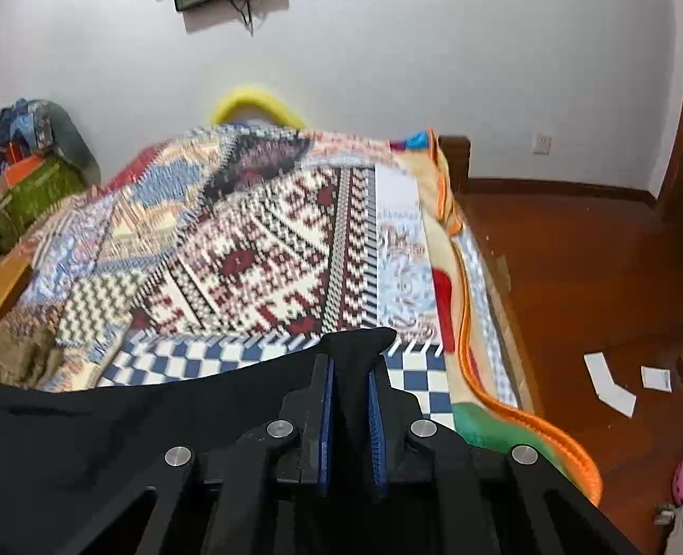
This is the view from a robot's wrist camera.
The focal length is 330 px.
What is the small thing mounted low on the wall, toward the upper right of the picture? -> It looks like a white electrical wall outlet.
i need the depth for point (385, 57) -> 106.4 cm.
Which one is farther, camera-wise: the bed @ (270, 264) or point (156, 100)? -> Point (156, 100).
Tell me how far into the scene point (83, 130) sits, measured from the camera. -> 120.3 cm.
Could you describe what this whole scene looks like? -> A bed covered with a colourful patterned patchwork blanket stands in a room with pale walls and a reddish-brown wooden floor. In the foreground, dark gripper jaws hold a piece of black fabric. A few white pieces lie on the floor to the right, and a pile of colourful things sits at the left edge.
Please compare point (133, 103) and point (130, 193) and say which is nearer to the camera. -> Point (130, 193).
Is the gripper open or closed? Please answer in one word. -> Closed
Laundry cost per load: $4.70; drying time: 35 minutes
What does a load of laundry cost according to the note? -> A load of laundry costs $4.70.
